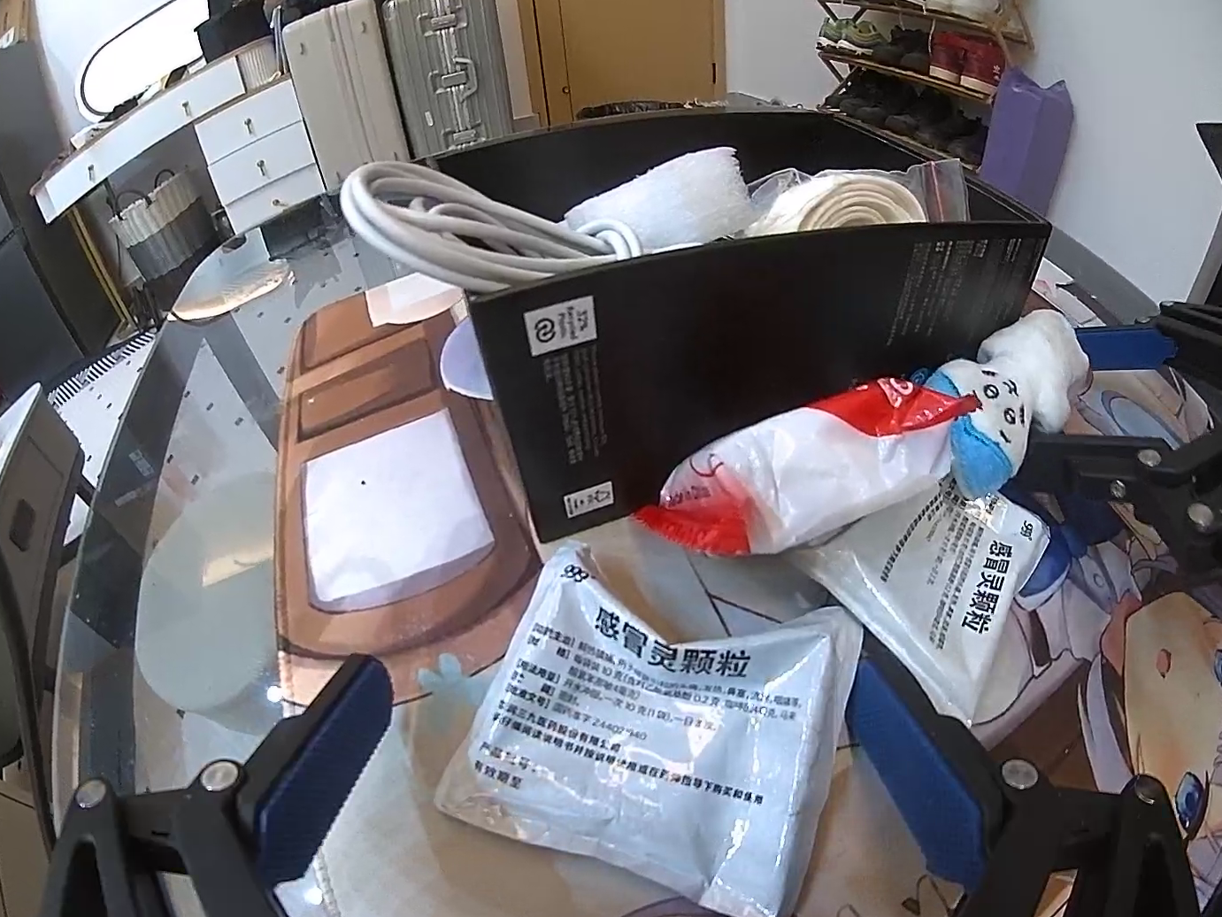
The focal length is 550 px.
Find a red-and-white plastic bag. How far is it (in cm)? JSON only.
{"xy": [798, 476], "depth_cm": 9.6}
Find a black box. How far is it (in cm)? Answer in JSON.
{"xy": [616, 368], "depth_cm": 10.7}
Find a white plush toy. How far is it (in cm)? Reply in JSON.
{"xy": [1029, 373], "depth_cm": 12.9}
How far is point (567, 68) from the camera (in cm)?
174.5
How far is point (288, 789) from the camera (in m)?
0.06
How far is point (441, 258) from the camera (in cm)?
8.0
